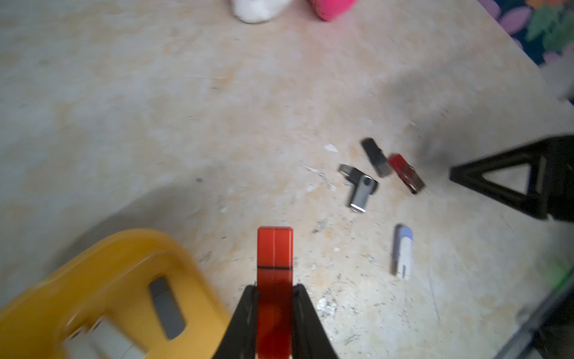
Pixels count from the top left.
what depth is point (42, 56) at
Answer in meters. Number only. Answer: 0.265
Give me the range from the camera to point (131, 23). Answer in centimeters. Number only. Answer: 29.5
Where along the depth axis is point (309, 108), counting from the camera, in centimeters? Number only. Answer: 29.2
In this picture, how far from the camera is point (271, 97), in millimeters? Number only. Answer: 289
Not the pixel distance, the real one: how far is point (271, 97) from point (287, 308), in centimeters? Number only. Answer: 26.1
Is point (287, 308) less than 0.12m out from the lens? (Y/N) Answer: Y
